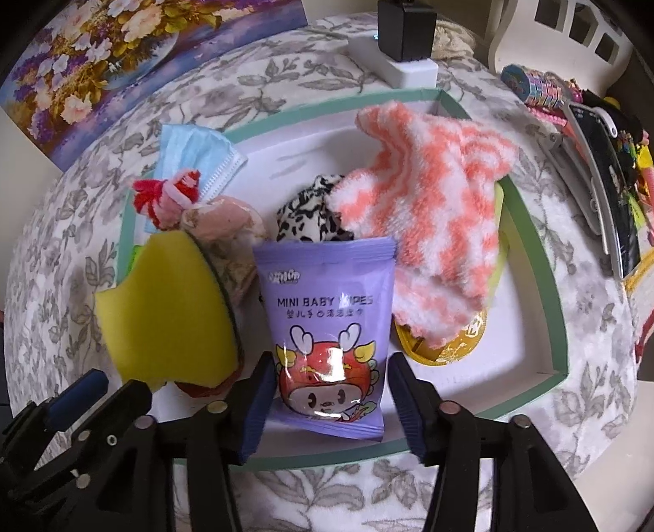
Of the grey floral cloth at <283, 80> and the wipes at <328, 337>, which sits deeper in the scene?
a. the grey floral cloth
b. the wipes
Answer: a. the grey floral cloth
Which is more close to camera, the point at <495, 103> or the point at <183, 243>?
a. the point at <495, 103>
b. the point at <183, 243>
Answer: b. the point at <183, 243>
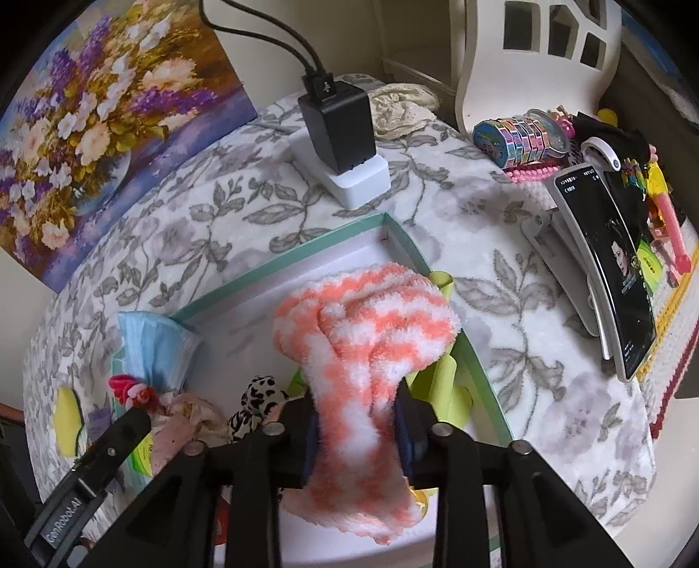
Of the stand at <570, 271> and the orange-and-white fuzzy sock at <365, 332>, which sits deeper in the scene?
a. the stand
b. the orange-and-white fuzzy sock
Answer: a. the stand
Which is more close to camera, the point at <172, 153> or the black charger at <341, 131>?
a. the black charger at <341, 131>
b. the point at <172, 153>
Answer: a. the black charger at <341, 131>
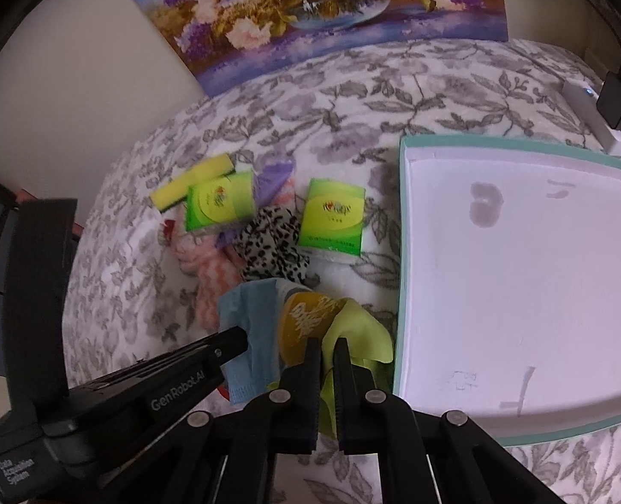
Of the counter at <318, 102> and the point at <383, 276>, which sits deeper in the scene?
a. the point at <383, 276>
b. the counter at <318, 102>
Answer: b. the counter at <318, 102>
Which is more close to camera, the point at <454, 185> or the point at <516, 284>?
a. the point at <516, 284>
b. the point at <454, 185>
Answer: a. the point at <516, 284>
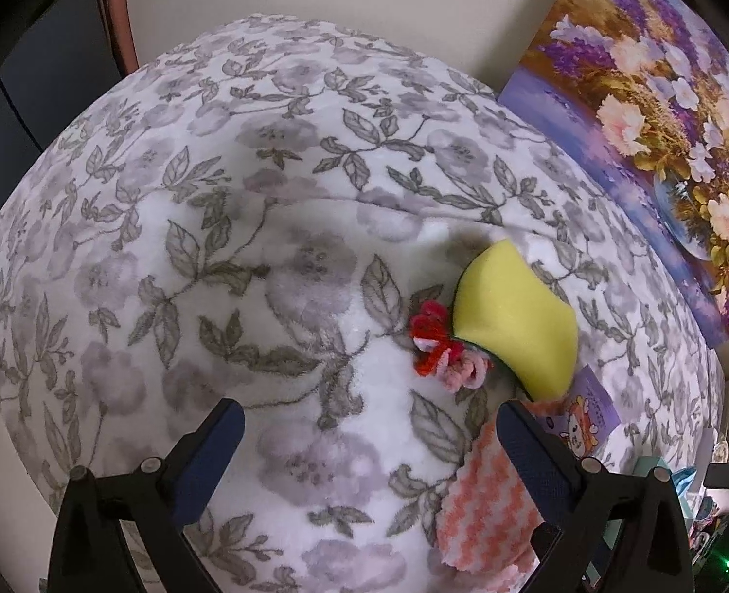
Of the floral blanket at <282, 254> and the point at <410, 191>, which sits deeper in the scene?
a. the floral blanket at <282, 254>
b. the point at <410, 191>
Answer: b. the point at <410, 191>
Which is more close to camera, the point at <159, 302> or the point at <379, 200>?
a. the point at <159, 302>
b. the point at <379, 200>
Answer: a. the point at <159, 302>
